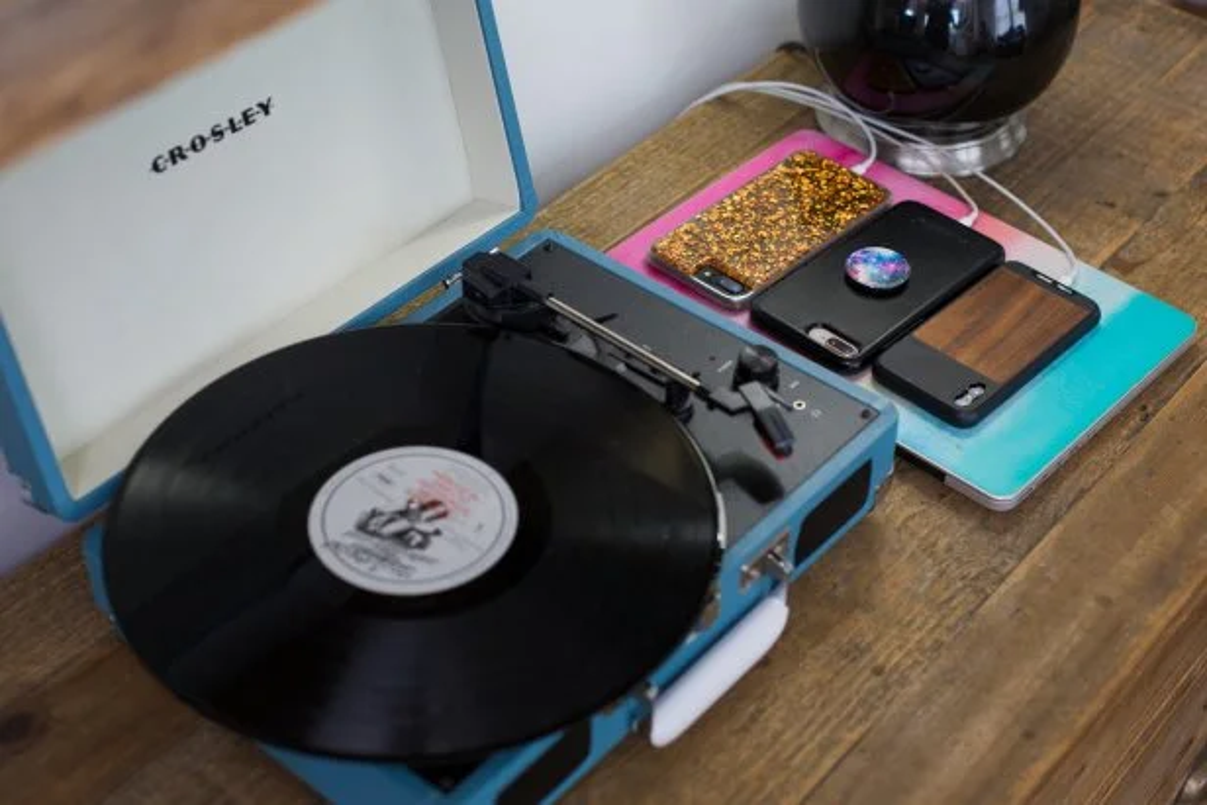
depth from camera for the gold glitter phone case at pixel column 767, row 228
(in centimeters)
143.0 cm
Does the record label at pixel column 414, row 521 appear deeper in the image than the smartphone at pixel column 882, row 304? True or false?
false
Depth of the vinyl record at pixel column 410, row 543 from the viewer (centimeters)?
113.8 cm
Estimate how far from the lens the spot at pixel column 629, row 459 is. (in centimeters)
116.2 cm
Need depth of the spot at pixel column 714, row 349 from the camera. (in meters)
1.281 m
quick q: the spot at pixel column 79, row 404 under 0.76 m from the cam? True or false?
false
